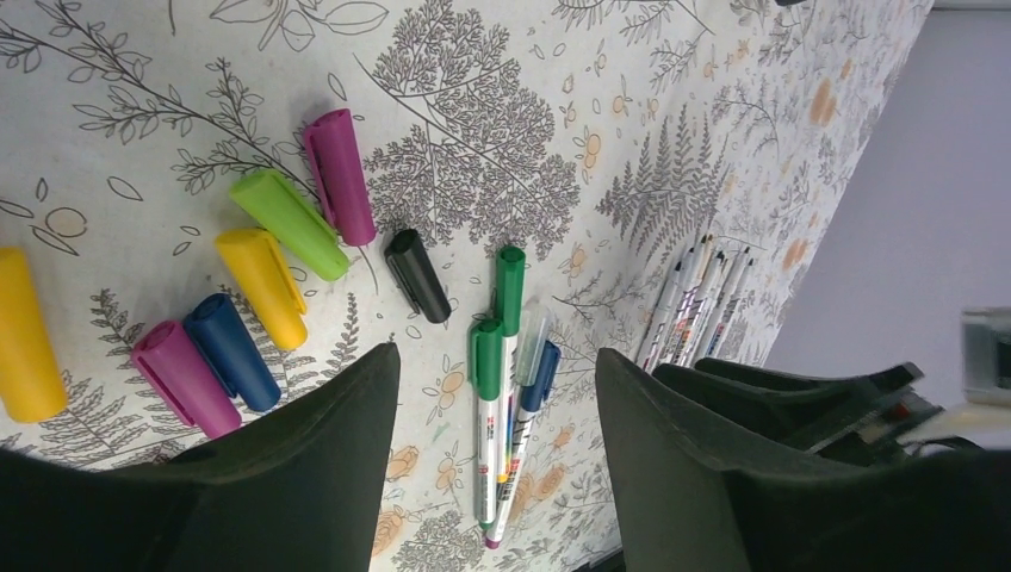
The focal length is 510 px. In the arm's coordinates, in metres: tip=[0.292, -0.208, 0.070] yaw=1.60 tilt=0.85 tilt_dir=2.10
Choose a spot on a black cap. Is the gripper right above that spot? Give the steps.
Black cap: pixel (405, 253)
Going straight down, the gripper lands at: (379, 282)
Gap right in the image ≈ 0.005 m
Gap up in the image ≈ 0.014 m
Image right, in the arm's axes = (cos(yaw), sin(yaw)) = (cos(1.60), sin(1.60)) = (-0.029, 1.000)
Image up, in the arm's axes = (-sin(yaw), cos(yaw)) = (-1.000, -0.029)
Move = gap right × image right + gap up × image up = 0.005 × (-0.029, 1.000) + 0.014 × (-1.000, -0.029) = (-0.014, 0.005) m
Target = tip + move = (0.292, -0.208) + (-0.014, 0.005) = (0.278, -0.203) m
Distance to move = √((-0.014)² + 0.005²) = 0.015 m
Lined up (within 0.02 m)? 0.015 < 0.02, so yes
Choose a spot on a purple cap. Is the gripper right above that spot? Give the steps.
Purple cap: pixel (328, 137)
Going straight down, the gripper lands at: (379, 282)
Gap right in the image ≈ -0.016 m
Gap up in the image ≈ 0.057 m
Image right, in the arm's axes = (cos(yaw), sin(yaw)) = (cos(1.60), sin(1.60)) = (-0.029, 1.000)
Image up, in the arm's axes = (-sin(yaw), cos(yaw)) = (-1.000, -0.029)
Move = gap right × image right + gap up × image up = -0.016 × (-0.029, 1.000) + 0.057 × (-1.000, -0.029) = (-0.057, -0.018) m
Target = tip + move = (0.292, -0.208) + (-0.057, -0.018) = (0.235, -0.226) m
Distance to move = √((-0.057)² + (-0.018)²) = 0.060 m
Lined up (within 0.02 m)? 0.060 ≥ 0.02, so no
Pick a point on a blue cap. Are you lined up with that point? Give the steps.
Blue cap: pixel (535, 393)
Going straight down, the gripper lands at: (379, 282)
Gap right in the image ≈ 0.080 m
Gap up in the image ≈ -0.095 m
Image right, in the arm's axes = (cos(yaw), sin(yaw)) = (cos(1.60), sin(1.60)) = (-0.029, 1.000)
Image up, in the arm's axes = (-sin(yaw), cos(yaw)) = (-1.000, -0.029)
Move = gap right × image right + gap up × image up = 0.080 × (-0.029, 1.000) + (-0.095) × (-1.000, -0.029) = (0.093, 0.083) m
Target = tip + move = (0.292, -0.208) + (0.093, 0.083) = (0.385, -0.125) m
Distance to move = √(0.093² + 0.083²) = 0.125 m
Lined up (within 0.02 m)? 0.125 ≥ 0.02, so no
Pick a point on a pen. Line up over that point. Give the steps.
Pen: pixel (485, 334)
Going straight down, the gripper lands at: (379, 282)
Gap right in the image ≈ 0.045 m
Gap up in the image ≈ -0.040 m
Image right, in the arm's axes = (cos(yaw), sin(yaw)) = (cos(1.60), sin(1.60)) = (-0.029, 1.000)
Image up, in the arm's axes = (-sin(yaw), cos(yaw)) = (-1.000, -0.029)
Move = gap right × image right + gap up × image up = 0.045 × (-0.029, 1.000) + (-0.040) × (-1.000, -0.029) = (0.039, 0.046) m
Target = tip + move = (0.292, -0.208) + (0.039, 0.046) = (0.331, -0.162) m
Distance to move = √(0.039² + 0.046²) = 0.060 m
Lined up before moving (within 0.02 m)? 0.060 ≥ 0.02, so no
